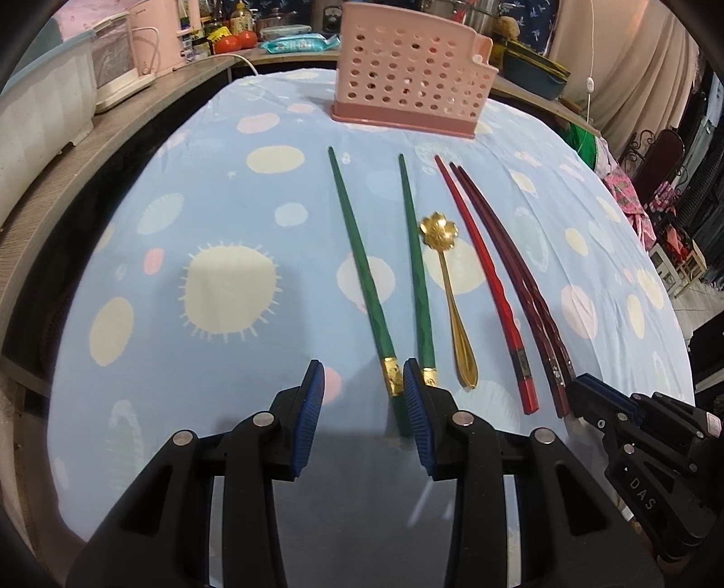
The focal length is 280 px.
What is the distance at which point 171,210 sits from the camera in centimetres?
18.0

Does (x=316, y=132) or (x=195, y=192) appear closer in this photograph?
(x=195, y=192)

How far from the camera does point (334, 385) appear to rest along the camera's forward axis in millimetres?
131

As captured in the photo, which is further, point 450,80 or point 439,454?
point 450,80

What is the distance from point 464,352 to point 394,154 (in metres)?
0.195

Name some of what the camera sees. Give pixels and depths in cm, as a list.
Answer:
- green chopsticks [362, 267]: 16.9 cm

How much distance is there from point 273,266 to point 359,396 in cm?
9.1

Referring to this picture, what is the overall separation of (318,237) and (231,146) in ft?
0.527

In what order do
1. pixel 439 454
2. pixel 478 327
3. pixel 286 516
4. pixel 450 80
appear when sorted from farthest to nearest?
pixel 450 80, pixel 478 327, pixel 286 516, pixel 439 454

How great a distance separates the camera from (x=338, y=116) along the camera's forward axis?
0.890ft

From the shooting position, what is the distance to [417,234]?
0.613 feet

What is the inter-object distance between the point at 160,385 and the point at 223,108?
0.358 m

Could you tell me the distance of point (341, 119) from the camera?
27.1 cm

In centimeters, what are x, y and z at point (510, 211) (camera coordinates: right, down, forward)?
(13.4, -7.5, 22.1)

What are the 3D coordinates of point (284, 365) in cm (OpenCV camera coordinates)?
(-3.9, 3.6, 13.3)

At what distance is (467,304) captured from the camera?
164 mm

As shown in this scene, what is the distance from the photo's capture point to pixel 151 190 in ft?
0.630

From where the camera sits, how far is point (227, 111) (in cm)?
27.9
